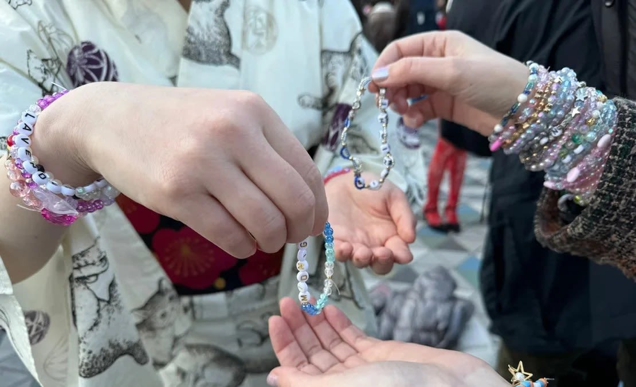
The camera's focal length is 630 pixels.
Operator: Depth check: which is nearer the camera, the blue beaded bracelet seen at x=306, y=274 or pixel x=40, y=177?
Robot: Pixel x=40, y=177 is closest.
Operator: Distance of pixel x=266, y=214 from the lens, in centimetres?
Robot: 22.3 centimetres, roughly.
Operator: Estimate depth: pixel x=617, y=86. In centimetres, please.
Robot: It's about 34.0 centimetres away.
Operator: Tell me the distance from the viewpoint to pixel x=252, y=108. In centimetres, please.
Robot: About 22.4 centimetres.
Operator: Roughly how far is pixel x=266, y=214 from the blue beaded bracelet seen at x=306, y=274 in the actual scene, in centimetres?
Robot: Straight line: 6.8 centimetres.
